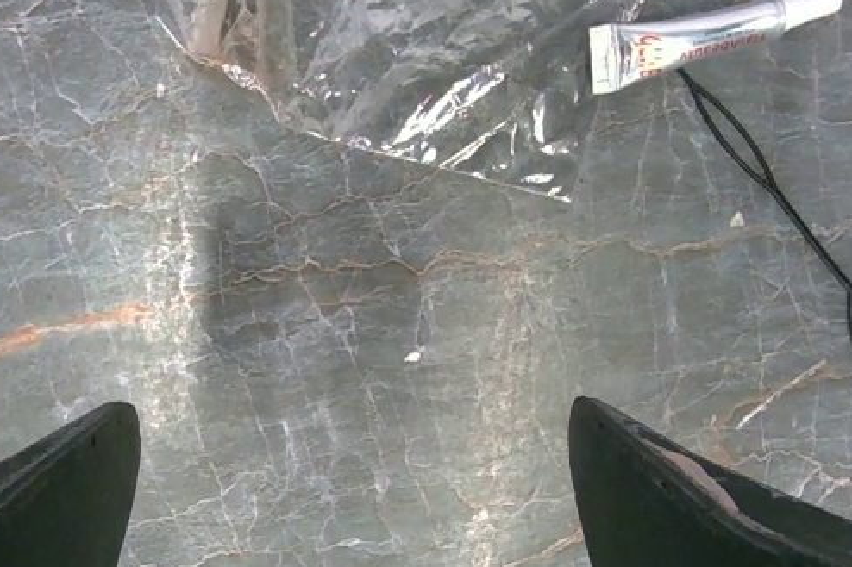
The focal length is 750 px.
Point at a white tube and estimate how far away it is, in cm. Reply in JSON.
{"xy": [640, 49], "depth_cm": 20.9}
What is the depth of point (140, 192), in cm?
21.5
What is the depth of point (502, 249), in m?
0.224
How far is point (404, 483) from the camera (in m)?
0.238
